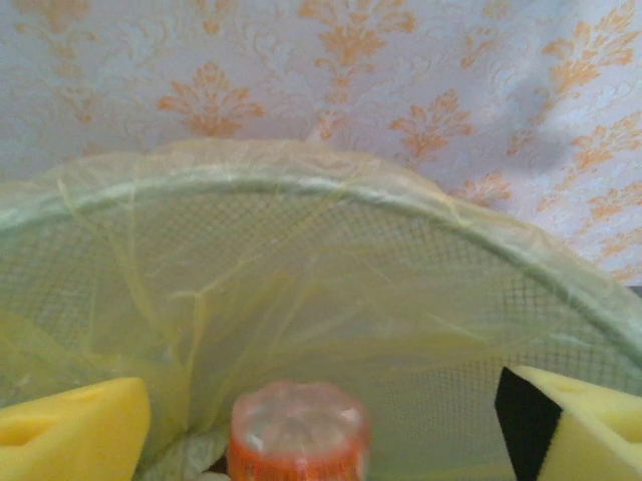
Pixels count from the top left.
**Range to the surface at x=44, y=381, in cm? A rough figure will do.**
It's 14 cm away.

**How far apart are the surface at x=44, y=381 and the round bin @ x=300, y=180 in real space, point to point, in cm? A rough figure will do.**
12 cm

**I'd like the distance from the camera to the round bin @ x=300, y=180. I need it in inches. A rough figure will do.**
Around 5 in.

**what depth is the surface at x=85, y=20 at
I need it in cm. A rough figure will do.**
Estimated at 18 cm.

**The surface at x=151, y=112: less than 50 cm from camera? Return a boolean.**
true

